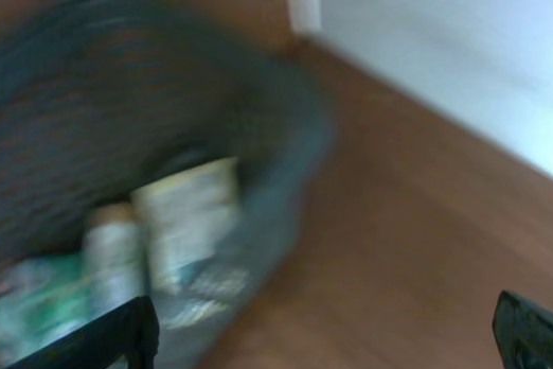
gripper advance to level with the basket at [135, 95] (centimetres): 33.3
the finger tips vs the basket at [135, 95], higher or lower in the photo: lower
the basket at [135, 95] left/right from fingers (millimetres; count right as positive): -224
